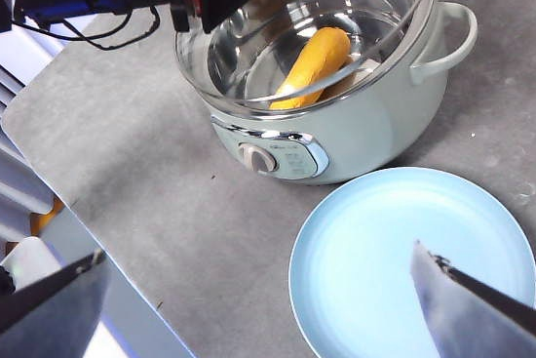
How far away is the corn at (311,66) from the hand's fingertips? Answer in metres.

0.34

Need to align with the plate at (356,287): what's my horizontal and vertical correction? Answer in metres.

right 0.08 and down 0.16

Find the distance between the plate at (356,287) and the camera. Answer in metres.

0.40

